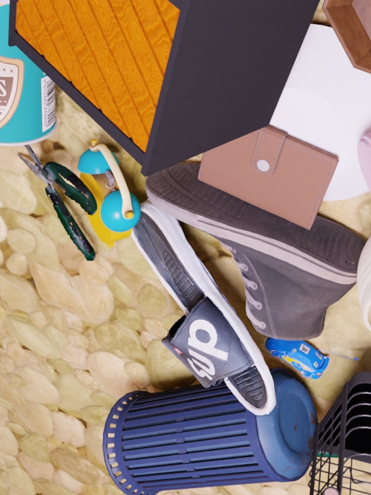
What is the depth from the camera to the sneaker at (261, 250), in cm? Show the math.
Opposite edges: (146, 190), (356, 280)
Real span across the line of sight ≈ 23.4 cm
Apparent span = √((356 − 146)² + (280 − 190)²) = 228 px
Focal length ≈ 630 px
Depth = focal length × real span / apparent span = 630 × 23.4 / 228 = 64.7 cm
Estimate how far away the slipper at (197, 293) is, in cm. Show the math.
Opposite edges: (141, 207), (271, 410)
Real span across the line of sight ≈ 25.8 cm
Apparent span = √((271 − 141)² + (410 − 207)²) = 241 px
Depth = focal length × real span / apparent span = 630 × 25.8 / 241 = 67.4 cm
